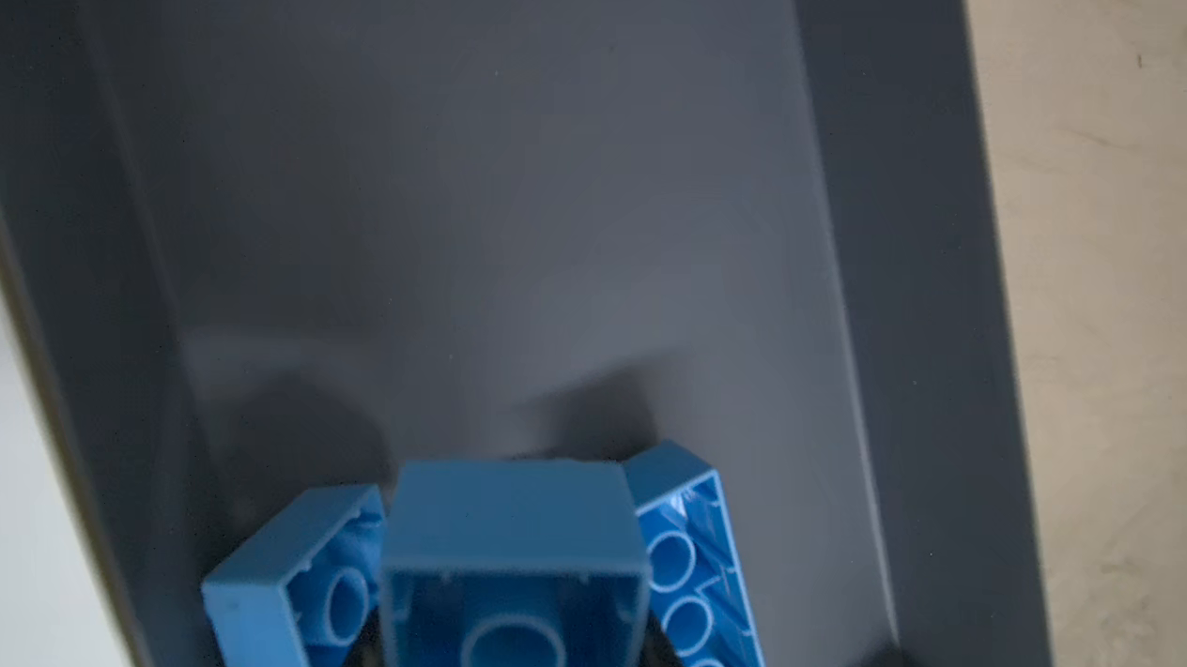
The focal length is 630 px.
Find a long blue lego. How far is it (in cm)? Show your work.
Location: (509, 602)
Opposite edges: (383, 655), (640, 655)
Apparent size = 640 - 383 = 257 px
True size ~ 3.0 cm
Depth = focal length * true size / apparent size = 630 * 3.0 / 257 = 7.4 cm
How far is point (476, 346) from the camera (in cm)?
15.1
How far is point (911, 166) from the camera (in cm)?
15.3
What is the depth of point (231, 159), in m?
0.134
